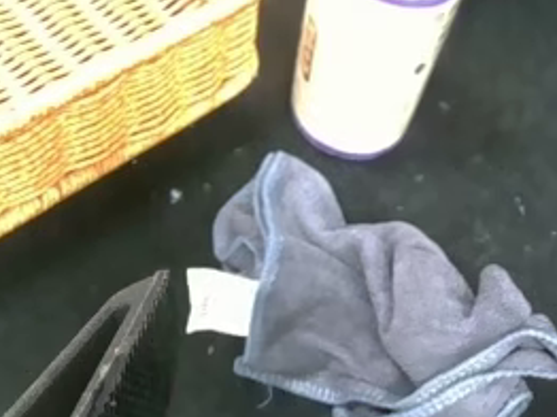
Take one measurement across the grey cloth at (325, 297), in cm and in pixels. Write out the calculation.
True size ≈ 15.5 cm
Endpoints: (213, 237), (526, 405)
Apparent size = √((526 - 213)² + (405 - 237)²) = 355 px
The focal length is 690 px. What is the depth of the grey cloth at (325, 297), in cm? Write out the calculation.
Distance = focal length × true size / apparent size = 690 × 15.5 / 355 = 30.1 cm
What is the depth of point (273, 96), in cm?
36.3
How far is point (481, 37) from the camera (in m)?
0.410
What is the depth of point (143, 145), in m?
0.329
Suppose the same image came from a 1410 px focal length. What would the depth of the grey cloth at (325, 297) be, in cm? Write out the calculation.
Distance = focal length × true size / apparent size = 1410 × 15.5 / 355 = 61.6 cm
